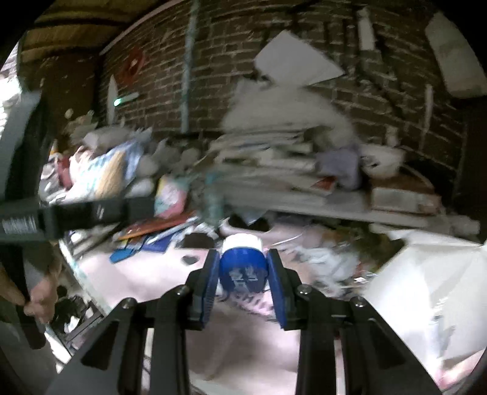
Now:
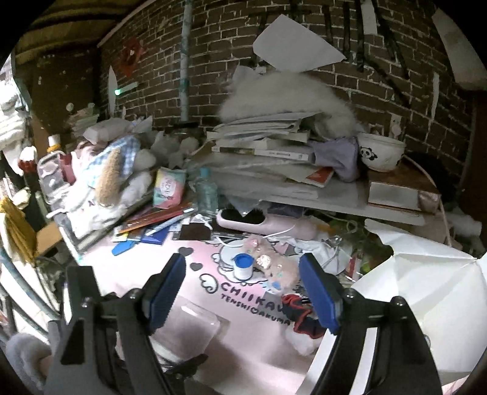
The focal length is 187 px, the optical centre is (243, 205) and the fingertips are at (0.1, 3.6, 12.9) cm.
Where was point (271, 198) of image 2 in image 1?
[277, 207]
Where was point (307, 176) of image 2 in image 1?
[312, 184]
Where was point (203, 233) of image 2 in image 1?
[207, 243]
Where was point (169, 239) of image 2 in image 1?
[171, 247]
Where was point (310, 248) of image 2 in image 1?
[318, 256]
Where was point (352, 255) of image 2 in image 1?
[359, 261]
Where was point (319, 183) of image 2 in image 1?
[325, 191]
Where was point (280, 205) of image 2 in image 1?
[286, 214]
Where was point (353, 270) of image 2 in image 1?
[362, 274]
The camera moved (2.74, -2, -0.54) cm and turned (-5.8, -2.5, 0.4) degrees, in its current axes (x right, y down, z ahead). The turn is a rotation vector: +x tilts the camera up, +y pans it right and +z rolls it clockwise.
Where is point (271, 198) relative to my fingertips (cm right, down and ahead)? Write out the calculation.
Same point in image 1: (277, 207)
Lens distortion: small
With the camera's turn undone = (277, 207) rotated by (5.8, 2.5, -0.4) degrees = (286, 188)
Disparity in x = 286 − 271 = 15 px
Pixels from centre = 286 − 243 = 43 px
Depth = (focal length × move right − pixels from centre × move ahead) ÷ disparity = (187 × 2.74 − 43 × (-0.54)) ÷ 15 = (512.38 − (-23.22)) ÷ 15 = 535.6 ÷ 15 = 35.7 cm
Right of the camera = (x − centre x) × depth ÷ focal length = (271 − 243) × 35.7 ÷ 187 = 5.3 cm
Down from the camera = (y − centre y) × depth ÷ focal length = (198 − 205) × 35.7 ÷ 187 = -1.3 cm
Offset = (right, down, depth) − fingertips = (5.3, -1.3, 35.7) − (0.1, 3.6, 12.9) = (5.2, -4.9, 22.8) cm
Between the fingers? no
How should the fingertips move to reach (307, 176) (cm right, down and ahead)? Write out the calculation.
Same point in image 1: (312, 184)
Lens distortion: too large to triangulate
Estimated depth ≈ 34.1 cm
Right of the camera ≈ 12.4 cm
Down from the camera ≈ -5.8 cm
Offset = (right, down, depth) − fingertips = (12.4, -5.8, 34.1) − (0.1, 3.6, 12.9) = (12.3, -9.4, 21.2) cm
Between the fingers? no
